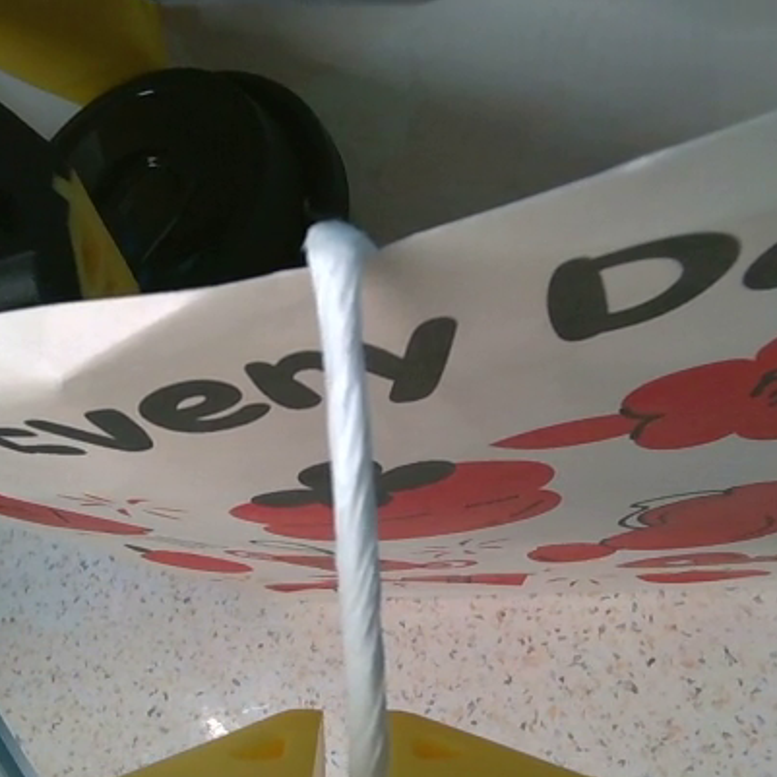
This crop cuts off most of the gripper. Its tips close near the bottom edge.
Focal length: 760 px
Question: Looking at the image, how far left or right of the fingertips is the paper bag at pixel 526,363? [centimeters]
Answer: Right by 1.9cm.

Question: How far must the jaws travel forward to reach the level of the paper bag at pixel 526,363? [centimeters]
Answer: 1.0cm.

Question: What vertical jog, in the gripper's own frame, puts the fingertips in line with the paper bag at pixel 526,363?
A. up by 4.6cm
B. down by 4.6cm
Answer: A

